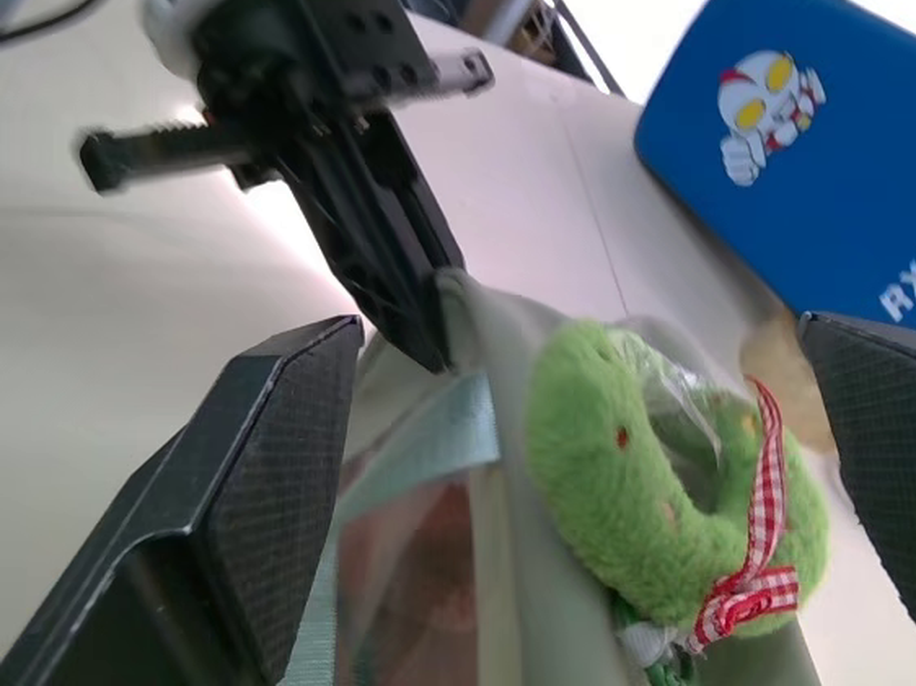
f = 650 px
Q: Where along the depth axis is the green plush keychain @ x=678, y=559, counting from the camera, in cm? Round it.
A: The depth is 10 cm.
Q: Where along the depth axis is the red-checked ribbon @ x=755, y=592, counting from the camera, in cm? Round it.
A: The depth is 11 cm.
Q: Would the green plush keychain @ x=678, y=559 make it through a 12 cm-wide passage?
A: yes
